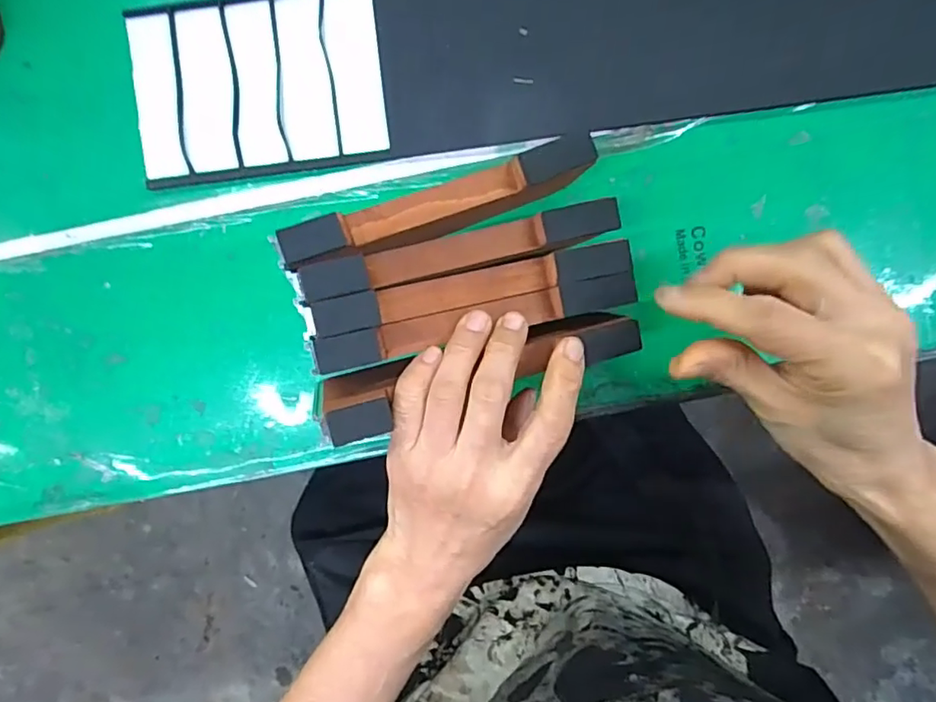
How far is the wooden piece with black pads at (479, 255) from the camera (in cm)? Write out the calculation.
Opposite edges: (299, 286), (619, 217)
Physical span ≈ 15.0 cm
Span in the image = √((619 - 299)² + (286 - 217)²) = 327 px
Focal length ≈ 560 px
Depth = focal length × physical span / span in the image = 560 × 15.0 / 327 = 25.7 cm
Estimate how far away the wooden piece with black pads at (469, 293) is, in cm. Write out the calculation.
Opposite edges: (308, 325), (631, 254)
Physical span ≈ 15.2 cm
Span in the image = √((631 - 308)² + (325 - 254)²) = 331 px
Depth = focal length × physical span / span in the image = 560 × 15.2 / 331 = 25.7 cm
